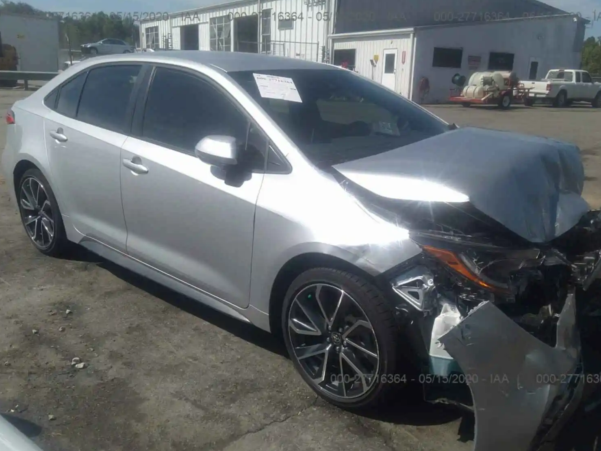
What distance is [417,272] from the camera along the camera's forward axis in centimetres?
276

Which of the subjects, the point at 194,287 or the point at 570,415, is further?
the point at 194,287

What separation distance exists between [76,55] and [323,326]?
39208 mm

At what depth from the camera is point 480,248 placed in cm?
278

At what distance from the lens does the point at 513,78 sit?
26.9 metres

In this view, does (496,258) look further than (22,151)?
No

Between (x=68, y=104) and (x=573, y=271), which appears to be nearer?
(x=573, y=271)

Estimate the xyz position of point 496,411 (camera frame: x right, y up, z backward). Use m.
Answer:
(0.80, -0.76, -2.42)

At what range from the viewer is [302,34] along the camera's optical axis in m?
31.8

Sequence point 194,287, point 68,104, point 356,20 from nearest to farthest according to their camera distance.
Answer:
point 194,287 < point 68,104 < point 356,20

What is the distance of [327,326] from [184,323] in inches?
53.6

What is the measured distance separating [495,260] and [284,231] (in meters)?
1.06

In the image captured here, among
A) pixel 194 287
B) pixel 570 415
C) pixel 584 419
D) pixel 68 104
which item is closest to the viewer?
pixel 570 415

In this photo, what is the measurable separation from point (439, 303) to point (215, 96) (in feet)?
6.22

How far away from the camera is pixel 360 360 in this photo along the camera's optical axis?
9.97 feet

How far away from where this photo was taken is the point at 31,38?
31.1 metres

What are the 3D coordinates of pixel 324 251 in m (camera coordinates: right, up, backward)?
(0.12, -0.13, -2.95)

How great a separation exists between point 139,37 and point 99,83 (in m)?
47.7

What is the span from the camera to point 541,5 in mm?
36464

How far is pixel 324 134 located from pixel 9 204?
465 cm

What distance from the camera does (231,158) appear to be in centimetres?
324

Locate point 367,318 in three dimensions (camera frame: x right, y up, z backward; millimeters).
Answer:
(321, -447, -2893)

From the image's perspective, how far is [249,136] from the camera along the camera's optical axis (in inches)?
137
